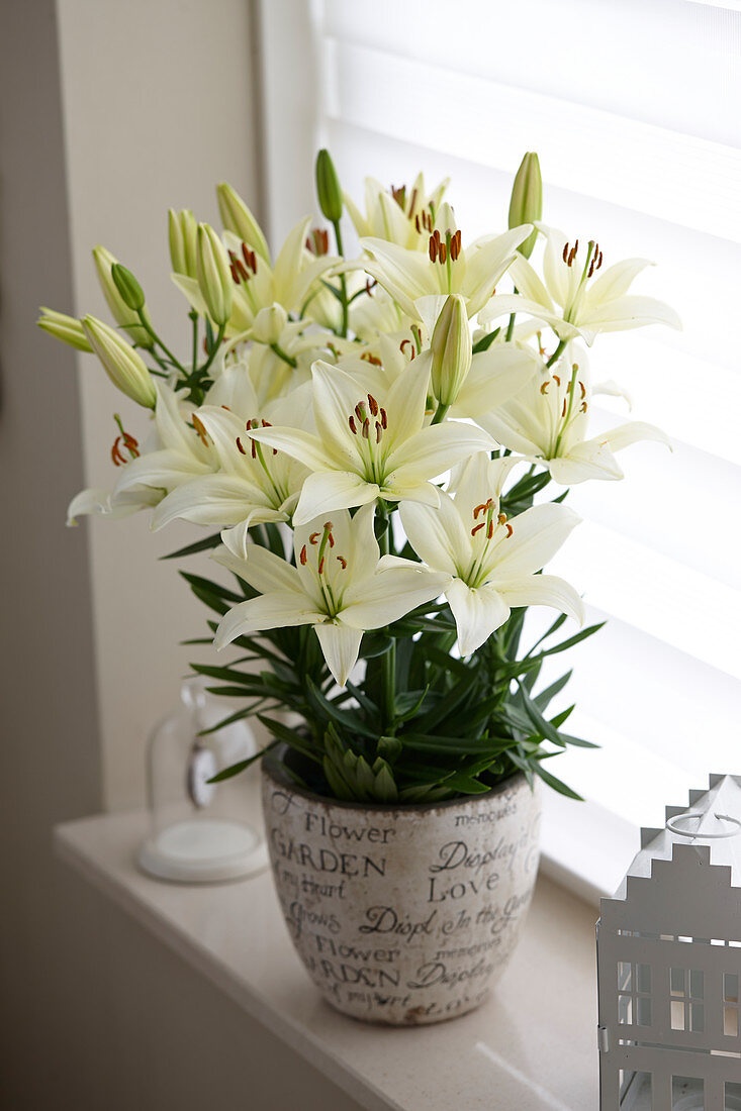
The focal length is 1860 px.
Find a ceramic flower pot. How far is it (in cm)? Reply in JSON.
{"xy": [402, 893], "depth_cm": 122.7}
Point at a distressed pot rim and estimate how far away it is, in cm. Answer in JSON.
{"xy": [289, 785], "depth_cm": 126.5}
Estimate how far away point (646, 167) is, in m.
1.30
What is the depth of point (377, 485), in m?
1.07
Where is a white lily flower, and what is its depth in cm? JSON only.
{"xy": [372, 443], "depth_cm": 107.1}
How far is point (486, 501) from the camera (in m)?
1.11
